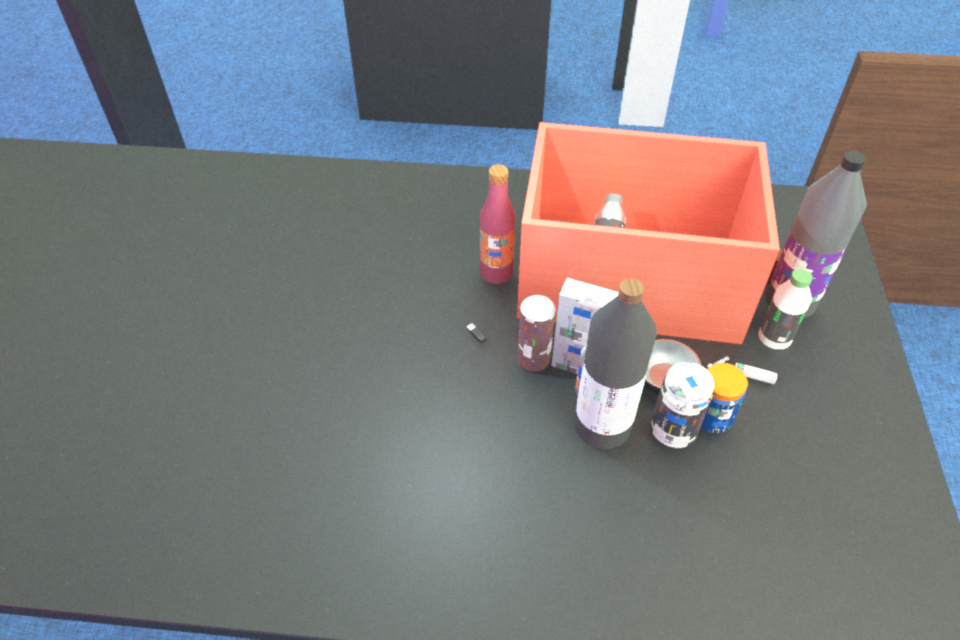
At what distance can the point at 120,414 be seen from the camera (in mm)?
1224

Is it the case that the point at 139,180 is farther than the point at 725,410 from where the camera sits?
Yes

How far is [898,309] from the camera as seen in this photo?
2.582 m

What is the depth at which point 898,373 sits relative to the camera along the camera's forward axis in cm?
127.3

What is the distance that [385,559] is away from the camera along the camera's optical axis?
3.508 feet

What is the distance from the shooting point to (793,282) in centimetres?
121.3

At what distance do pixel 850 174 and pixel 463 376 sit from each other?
2.161 ft

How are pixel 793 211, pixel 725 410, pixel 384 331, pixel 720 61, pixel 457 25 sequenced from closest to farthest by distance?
pixel 725 410 → pixel 384 331 → pixel 793 211 → pixel 457 25 → pixel 720 61

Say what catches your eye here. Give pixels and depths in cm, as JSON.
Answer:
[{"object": "battery", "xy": [757, 373], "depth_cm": 125.3}]

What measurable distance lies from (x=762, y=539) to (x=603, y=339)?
0.372m

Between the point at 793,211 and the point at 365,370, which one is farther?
the point at 793,211

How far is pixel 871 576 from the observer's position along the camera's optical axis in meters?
1.053

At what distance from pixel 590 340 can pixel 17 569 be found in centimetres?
83.4

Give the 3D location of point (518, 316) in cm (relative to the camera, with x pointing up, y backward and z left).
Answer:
(0.6, -134.8, -6.6)

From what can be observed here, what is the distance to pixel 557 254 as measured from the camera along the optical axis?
4.012ft

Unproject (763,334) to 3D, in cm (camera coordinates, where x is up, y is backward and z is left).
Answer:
(-2.4, -130.7, -47.4)

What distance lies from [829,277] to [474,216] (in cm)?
64.5

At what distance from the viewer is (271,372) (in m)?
1.277
